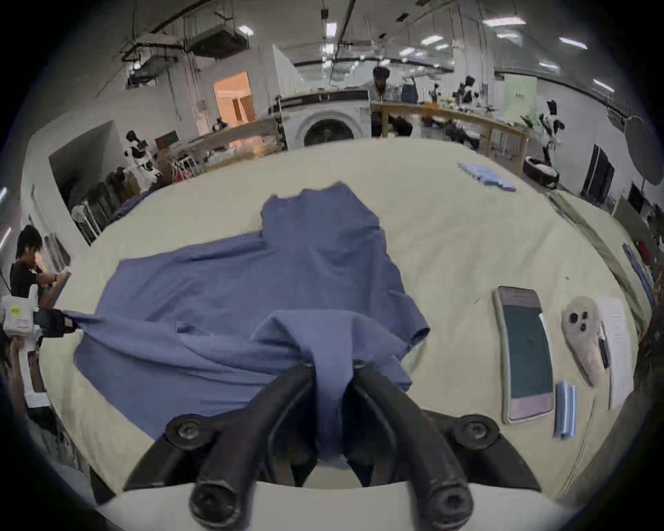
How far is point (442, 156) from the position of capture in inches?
21.82

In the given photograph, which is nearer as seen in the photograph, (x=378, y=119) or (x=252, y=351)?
(x=252, y=351)

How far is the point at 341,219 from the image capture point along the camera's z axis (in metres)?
0.301

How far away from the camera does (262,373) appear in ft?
0.599

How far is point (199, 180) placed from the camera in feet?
2.274

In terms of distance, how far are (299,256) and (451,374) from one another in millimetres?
227

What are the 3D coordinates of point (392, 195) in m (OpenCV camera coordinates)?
(0.121, -0.139, 0.365)

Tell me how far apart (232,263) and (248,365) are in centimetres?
15.4

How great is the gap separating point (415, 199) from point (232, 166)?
0.812m

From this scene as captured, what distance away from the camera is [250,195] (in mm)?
448

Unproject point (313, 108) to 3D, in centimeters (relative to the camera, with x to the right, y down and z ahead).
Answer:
(-12.1, -101.0, 100.2)

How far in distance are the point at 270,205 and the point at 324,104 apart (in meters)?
1.129

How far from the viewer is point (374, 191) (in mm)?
384

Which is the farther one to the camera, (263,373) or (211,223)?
(211,223)

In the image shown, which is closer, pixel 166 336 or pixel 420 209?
pixel 166 336

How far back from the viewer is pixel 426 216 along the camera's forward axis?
30.8 centimetres

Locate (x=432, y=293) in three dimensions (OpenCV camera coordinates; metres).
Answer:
(0.116, 0.032, 0.208)

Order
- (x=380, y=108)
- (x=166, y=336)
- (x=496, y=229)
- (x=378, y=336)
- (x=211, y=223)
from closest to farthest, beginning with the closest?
1. (x=378, y=336)
2. (x=166, y=336)
3. (x=496, y=229)
4. (x=211, y=223)
5. (x=380, y=108)

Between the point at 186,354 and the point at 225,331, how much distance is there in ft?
0.236

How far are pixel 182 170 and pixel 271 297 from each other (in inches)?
189.74

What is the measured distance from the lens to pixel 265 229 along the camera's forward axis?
0.970ft

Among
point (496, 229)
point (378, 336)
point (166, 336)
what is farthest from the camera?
point (496, 229)

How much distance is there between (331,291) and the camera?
22.1cm
